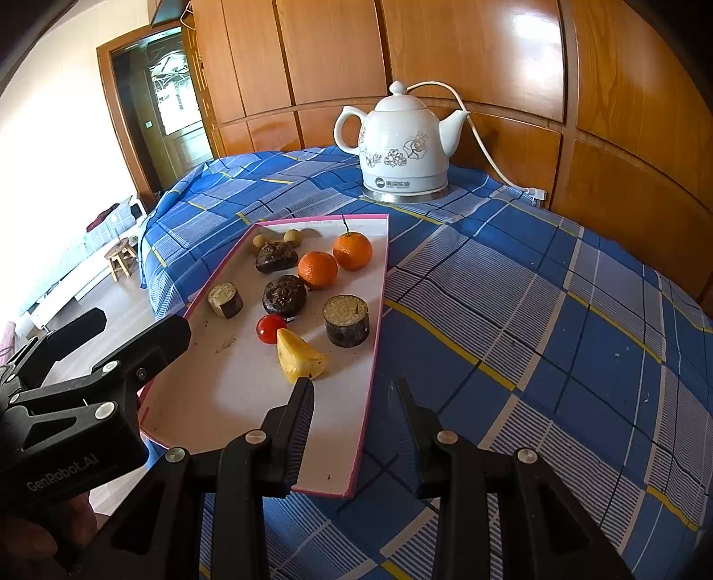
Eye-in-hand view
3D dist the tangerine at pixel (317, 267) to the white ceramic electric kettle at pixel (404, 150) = 9 in
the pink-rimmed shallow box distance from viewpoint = 8 in
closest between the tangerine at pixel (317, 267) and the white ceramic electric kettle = the tangerine
